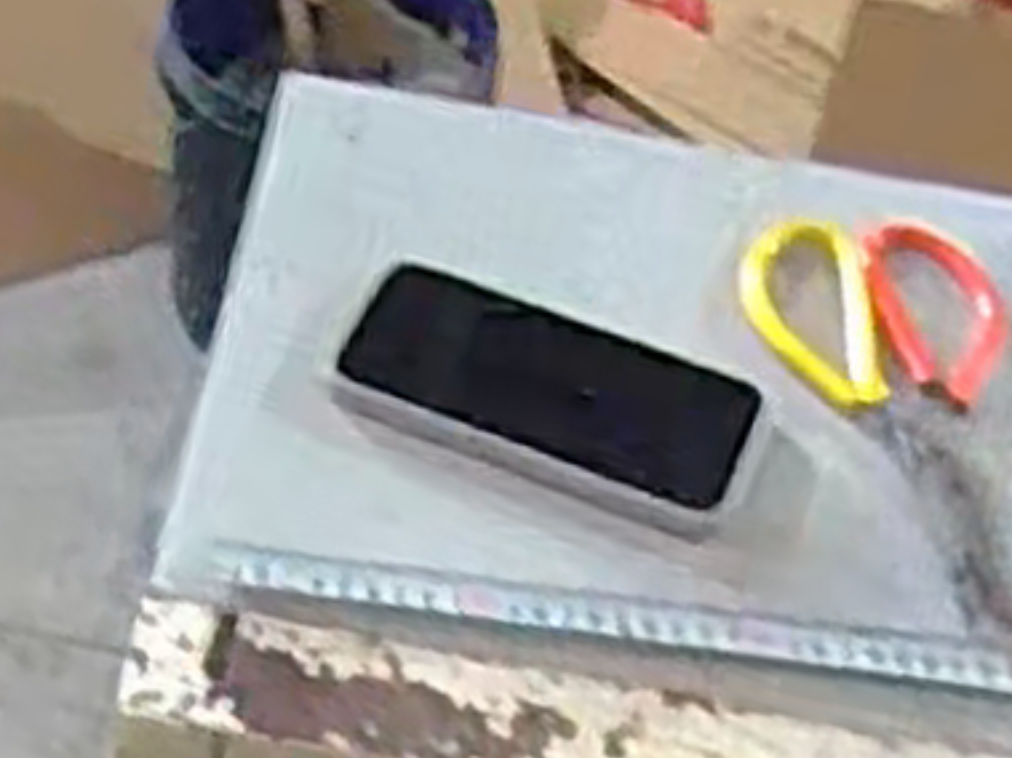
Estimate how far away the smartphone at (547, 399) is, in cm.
79.4
